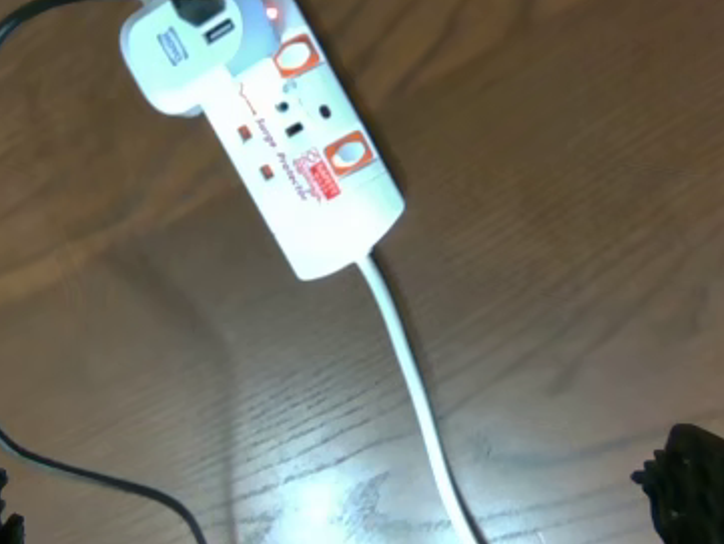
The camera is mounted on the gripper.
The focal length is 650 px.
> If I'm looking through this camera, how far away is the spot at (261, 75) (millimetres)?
312mm.
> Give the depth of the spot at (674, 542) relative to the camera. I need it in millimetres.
94mm.
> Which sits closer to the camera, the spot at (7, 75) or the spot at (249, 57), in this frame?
The spot at (249, 57).
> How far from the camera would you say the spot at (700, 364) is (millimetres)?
354mm.
